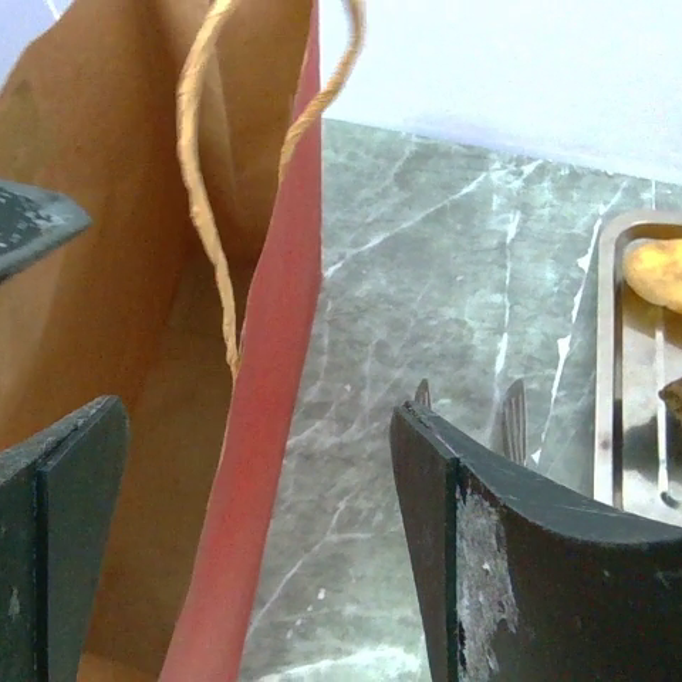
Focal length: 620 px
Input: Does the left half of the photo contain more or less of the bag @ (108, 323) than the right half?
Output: more
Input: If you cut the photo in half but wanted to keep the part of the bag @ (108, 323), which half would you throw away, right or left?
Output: right
